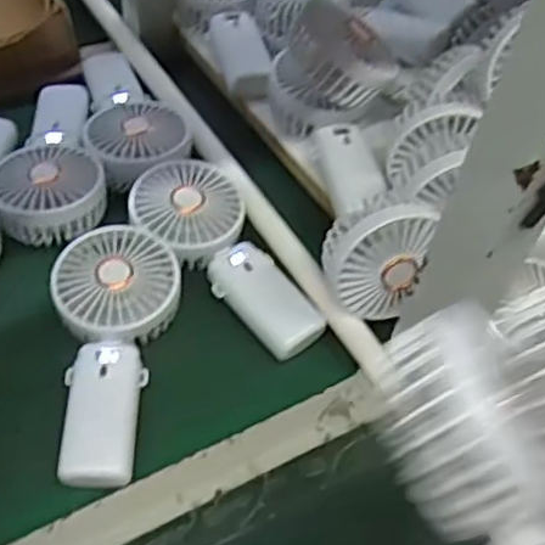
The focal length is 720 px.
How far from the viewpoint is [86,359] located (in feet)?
1.537

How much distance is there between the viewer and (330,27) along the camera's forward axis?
545 millimetres

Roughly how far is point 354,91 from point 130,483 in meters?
0.329

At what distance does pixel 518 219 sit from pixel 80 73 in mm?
466

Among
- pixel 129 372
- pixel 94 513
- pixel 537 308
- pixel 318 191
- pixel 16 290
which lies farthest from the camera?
pixel 318 191

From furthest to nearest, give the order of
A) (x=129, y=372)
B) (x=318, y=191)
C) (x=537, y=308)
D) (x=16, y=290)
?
(x=318, y=191) > (x=16, y=290) > (x=129, y=372) > (x=537, y=308)

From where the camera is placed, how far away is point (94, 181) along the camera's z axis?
550mm

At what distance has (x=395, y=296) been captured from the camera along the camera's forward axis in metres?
0.492

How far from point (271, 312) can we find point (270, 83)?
0.212 metres

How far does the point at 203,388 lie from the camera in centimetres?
55.8

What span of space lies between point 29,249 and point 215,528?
10.39 inches

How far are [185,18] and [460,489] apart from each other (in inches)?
22.51

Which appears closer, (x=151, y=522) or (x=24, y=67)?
(x=151, y=522)

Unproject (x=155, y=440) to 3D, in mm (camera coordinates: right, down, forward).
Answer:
(-89, 128, 537)

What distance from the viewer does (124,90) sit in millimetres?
641

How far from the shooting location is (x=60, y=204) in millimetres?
533

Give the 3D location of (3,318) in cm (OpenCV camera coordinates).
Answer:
(-19.4, 3.3, 50.7)

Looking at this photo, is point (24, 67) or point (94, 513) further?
point (24, 67)

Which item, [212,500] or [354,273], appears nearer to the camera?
[212,500]

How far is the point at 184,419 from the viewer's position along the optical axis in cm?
54.9

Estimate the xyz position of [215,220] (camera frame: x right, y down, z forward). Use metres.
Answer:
(-0.043, -0.039, 0.546)

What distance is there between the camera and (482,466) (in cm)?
25.0

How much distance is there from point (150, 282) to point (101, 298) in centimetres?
3.5
